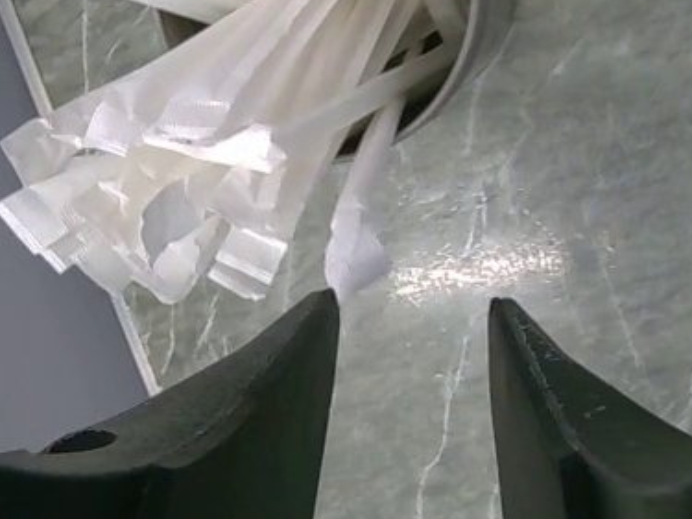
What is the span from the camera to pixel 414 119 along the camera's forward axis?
0.23m

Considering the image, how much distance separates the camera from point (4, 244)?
432 millimetres

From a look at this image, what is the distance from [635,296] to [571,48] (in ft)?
0.45

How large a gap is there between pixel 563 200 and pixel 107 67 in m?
0.26

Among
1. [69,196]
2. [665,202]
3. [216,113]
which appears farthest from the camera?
[665,202]

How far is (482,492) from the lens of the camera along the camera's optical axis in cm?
44.0

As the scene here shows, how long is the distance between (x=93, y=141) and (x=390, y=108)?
93 millimetres

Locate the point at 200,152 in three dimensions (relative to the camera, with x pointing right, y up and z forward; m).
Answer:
(-0.035, 0.026, 0.179)

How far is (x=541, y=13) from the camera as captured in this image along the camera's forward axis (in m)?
0.34

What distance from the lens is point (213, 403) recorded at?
0.297 ft

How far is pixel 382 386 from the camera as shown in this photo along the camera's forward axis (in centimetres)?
43.4

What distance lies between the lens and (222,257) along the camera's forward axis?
0.18 m

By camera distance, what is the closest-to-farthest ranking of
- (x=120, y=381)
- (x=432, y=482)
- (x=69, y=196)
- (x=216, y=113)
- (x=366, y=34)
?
(x=216, y=113) < (x=69, y=196) < (x=366, y=34) < (x=432, y=482) < (x=120, y=381)

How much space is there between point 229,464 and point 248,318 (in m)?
0.37

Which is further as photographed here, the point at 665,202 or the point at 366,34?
the point at 665,202

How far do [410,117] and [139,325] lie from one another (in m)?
0.29

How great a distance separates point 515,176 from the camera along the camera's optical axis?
370 millimetres

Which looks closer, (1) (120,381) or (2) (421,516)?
(2) (421,516)

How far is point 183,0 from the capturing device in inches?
9.07

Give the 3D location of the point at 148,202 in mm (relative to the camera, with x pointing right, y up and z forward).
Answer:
(-45, 13, 173)

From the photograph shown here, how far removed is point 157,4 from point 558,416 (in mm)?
192

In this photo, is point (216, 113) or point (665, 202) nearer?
point (216, 113)

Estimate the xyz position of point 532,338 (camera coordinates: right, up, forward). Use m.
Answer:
(0.029, -0.012, 0.111)
